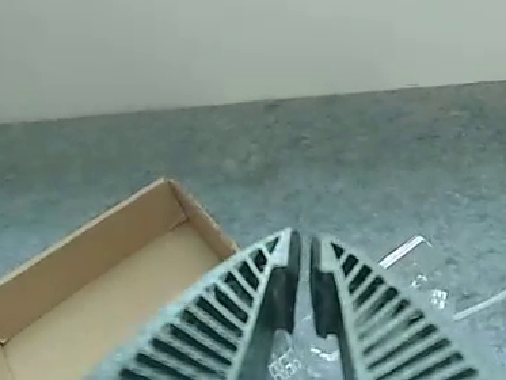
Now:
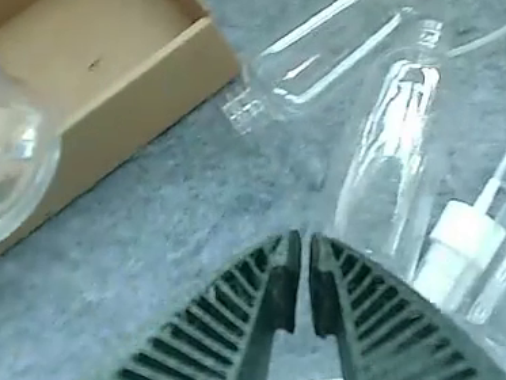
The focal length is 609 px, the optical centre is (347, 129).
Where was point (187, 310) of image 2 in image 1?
on the gripper
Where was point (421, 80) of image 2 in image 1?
hidden
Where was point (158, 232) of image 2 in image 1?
out of view
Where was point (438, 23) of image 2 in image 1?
[446, 288]
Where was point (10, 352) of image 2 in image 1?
out of view
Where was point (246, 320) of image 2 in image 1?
on the gripper
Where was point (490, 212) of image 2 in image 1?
out of view
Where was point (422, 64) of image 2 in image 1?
hidden
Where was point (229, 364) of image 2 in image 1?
on the gripper
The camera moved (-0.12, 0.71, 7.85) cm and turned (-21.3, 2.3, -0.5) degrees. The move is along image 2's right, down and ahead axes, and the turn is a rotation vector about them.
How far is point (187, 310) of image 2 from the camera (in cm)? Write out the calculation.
Same point in image 1: it moves with the camera, so can't triangulate
Depth ~ 10.2 cm
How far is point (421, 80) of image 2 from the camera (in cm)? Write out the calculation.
Same point in image 1: hidden, so can't triangulate
Depth ~ 28.2 cm
